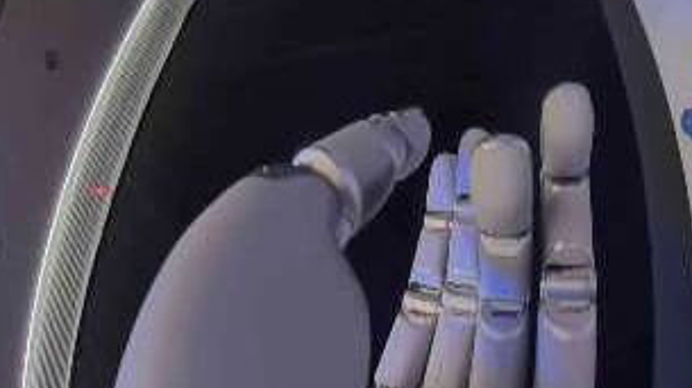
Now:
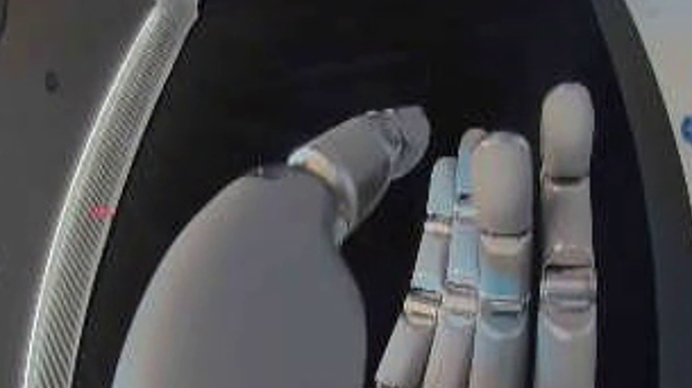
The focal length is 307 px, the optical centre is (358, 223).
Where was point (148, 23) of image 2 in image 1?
[148, 1]
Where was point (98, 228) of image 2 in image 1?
[98, 206]
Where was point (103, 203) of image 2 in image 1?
[102, 181]
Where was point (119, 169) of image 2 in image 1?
[118, 147]
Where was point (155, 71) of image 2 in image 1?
[155, 49]
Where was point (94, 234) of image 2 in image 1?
[93, 213]
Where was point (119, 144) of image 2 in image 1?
[118, 122]
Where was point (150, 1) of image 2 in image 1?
out of view
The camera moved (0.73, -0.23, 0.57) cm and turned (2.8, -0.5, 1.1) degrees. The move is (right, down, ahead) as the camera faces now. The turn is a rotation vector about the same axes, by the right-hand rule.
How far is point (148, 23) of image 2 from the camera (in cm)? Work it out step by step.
In image 1: (148, 1)
Lens distortion: too large to triangulate
Depth ≈ 129.6 cm
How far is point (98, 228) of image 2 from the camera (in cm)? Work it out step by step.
In image 1: (98, 206)
Lens distortion: too large to triangulate
Depth ≈ 102.3 cm
